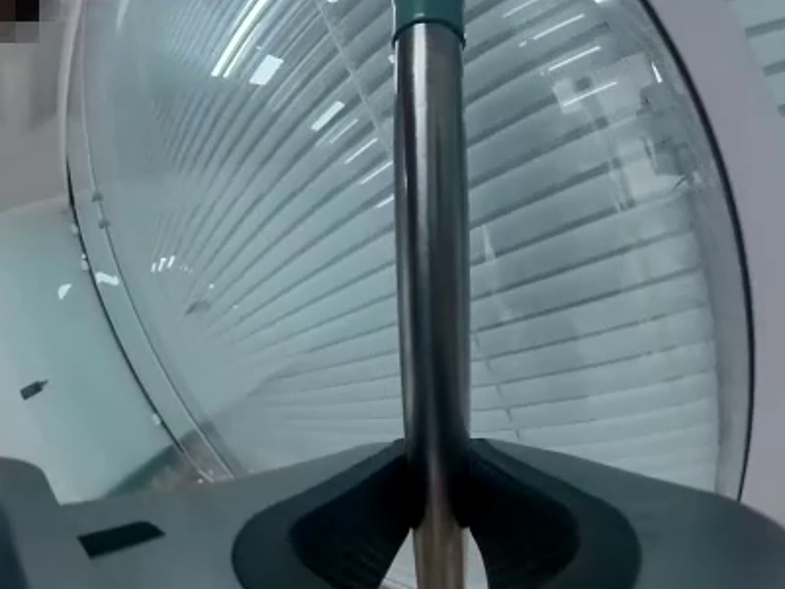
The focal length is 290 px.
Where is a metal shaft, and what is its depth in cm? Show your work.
Pixel: (429, 155)
Endpoints: (401, 374), (468, 372)
Apparent size = sqrt((468 - 401)^2 + (374 - 372)^2) = 67 px
Physical size: about 2.1 cm
Distance from the camera = focal length * physical size / apparent size = 290 * 2.1 / 67 = 9.1 cm
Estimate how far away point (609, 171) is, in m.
0.139
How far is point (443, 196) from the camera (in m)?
0.085
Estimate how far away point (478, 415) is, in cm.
23.2
